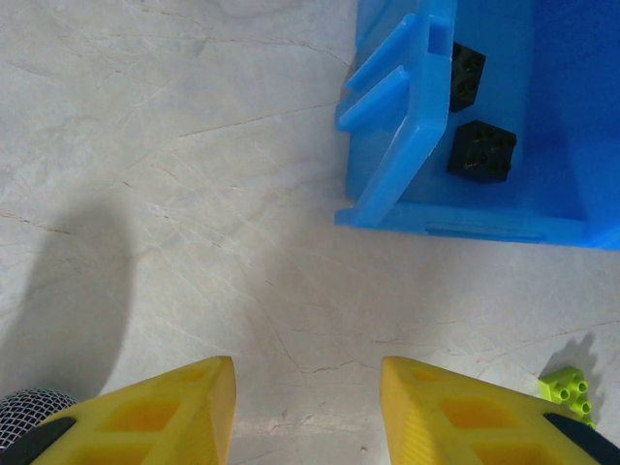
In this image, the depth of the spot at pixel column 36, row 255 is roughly 0.20m.
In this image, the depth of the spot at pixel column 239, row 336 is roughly 0.23m.
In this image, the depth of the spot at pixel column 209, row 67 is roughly 0.22m.
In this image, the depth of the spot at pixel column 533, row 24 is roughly 0.26m.
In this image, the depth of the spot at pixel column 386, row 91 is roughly 0.15m.
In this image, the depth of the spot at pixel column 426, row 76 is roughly 0.13m.
